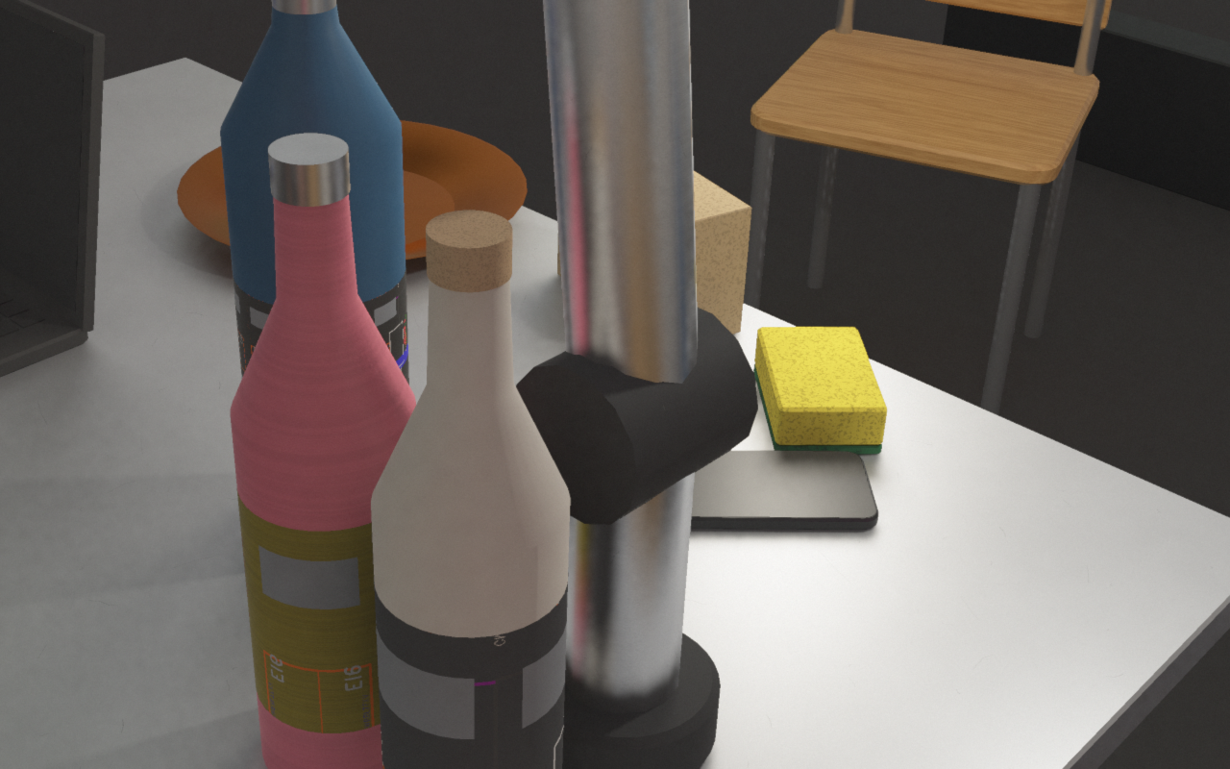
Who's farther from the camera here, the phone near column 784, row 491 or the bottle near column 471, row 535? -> The phone, I'd say.
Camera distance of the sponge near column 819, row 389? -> 1.016m.
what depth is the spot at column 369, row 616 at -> 0.710m from the camera.
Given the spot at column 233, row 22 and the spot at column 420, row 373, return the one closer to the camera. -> That's the spot at column 420, row 373.
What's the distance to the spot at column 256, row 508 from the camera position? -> Around 0.686m.
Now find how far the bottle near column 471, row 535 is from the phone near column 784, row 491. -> That's roughly 0.388m.
